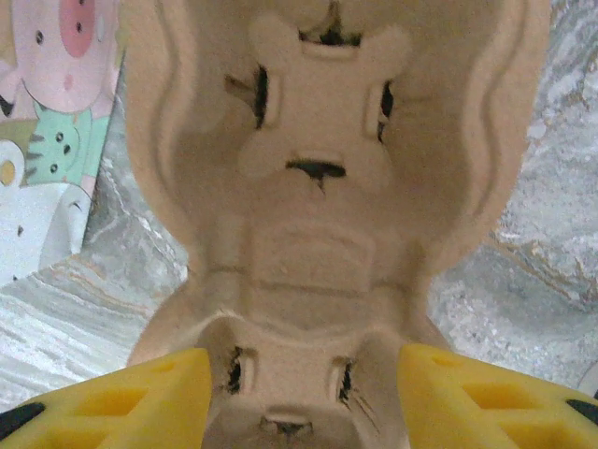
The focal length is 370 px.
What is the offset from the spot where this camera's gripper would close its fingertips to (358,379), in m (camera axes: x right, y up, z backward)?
(0.022, -0.025, -0.049)

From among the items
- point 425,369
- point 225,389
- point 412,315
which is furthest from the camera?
point 225,389

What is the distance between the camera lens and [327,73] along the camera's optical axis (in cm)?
12.1

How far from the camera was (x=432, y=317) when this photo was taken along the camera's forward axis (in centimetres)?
18.6

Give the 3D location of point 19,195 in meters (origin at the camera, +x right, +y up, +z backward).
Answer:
(-0.099, 0.010, -0.127)

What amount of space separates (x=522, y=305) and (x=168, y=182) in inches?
7.04

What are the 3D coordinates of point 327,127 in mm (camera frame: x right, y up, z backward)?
(9, 32, -120)

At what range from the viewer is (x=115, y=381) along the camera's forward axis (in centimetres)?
7.3

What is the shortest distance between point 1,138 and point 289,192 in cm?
9.1

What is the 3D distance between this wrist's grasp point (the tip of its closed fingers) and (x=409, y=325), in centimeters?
3.3

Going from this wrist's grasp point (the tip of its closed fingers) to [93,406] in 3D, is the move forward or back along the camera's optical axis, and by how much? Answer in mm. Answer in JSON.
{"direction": "back", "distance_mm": 25}

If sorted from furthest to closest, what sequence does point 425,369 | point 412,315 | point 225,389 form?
1. point 225,389
2. point 412,315
3. point 425,369

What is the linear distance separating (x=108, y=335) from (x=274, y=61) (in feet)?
0.530

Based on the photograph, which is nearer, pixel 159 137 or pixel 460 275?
pixel 159 137

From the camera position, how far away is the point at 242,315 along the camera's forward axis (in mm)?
106

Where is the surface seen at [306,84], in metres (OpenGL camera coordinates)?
(0.002, 0.046, -0.121)

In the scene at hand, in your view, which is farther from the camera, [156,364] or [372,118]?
[372,118]

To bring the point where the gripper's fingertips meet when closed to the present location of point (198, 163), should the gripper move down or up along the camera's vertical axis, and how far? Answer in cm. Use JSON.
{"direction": "up", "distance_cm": 5.2}

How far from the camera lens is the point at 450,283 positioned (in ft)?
0.597

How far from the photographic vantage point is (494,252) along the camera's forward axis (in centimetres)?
17.9

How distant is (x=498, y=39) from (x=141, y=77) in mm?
89

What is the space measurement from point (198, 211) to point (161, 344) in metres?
0.039

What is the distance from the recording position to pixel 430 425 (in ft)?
0.236

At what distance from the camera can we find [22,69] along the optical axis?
111mm

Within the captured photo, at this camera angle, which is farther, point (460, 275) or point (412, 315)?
point (460, 275)

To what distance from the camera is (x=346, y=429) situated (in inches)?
6.07
